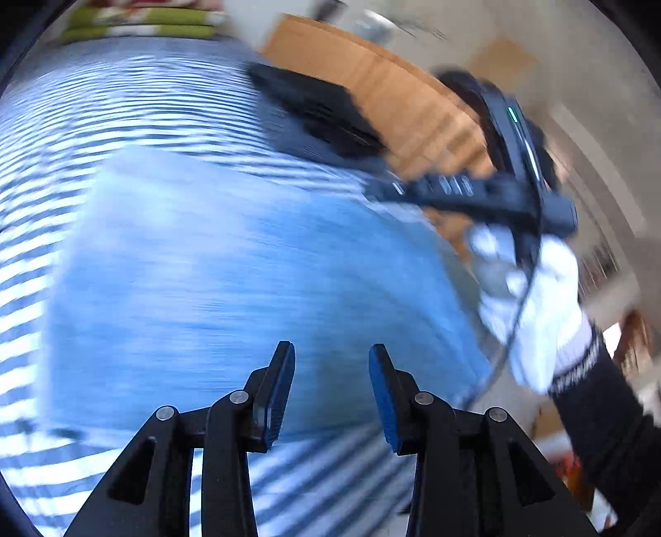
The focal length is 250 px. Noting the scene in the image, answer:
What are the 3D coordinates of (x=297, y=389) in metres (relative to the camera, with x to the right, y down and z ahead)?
(-0.026, 0.082, 0.180)

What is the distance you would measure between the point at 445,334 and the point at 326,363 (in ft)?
0.607

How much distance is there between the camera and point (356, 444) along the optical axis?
17.8 centimetres

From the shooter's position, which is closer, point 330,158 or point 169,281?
point 169,281

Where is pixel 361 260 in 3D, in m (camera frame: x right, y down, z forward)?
(0.036, -0.025, 0.305)

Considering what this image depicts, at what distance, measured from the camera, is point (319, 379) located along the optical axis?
0.640ft

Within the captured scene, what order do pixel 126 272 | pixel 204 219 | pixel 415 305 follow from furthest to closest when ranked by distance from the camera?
pixel 415 305 > pixel 204 219 > pixel 126 272

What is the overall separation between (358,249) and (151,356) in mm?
253

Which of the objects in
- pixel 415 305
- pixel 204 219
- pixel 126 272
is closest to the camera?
pixel 126 272

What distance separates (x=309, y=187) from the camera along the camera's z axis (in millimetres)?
340

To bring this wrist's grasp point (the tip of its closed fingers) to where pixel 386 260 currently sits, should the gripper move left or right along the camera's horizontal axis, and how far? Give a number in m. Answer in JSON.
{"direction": "right", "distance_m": 0.073}

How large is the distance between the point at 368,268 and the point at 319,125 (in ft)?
0.813

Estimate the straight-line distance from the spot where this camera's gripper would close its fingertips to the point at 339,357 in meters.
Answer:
0.093

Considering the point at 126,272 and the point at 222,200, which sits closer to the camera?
the point at 126,272

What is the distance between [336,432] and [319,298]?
0.123m

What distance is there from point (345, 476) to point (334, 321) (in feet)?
0.459

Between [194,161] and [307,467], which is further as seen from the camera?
[194,161]

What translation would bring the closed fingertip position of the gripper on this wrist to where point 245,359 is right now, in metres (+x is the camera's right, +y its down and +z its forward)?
(-0.062, 0.022, 0.041)

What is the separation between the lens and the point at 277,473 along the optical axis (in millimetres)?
135

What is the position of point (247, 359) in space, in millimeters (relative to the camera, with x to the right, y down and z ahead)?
(-61, 57, 172)

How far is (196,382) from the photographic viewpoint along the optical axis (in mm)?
143

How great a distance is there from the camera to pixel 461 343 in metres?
0.315

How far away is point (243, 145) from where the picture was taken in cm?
31.1

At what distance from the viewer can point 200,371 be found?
5.85 inches

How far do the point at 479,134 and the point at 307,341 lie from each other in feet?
1.940

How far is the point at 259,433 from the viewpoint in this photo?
2.40 inches

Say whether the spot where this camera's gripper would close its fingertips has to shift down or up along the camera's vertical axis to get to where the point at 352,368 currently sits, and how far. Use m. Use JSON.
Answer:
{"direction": "down", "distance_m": 0.043}
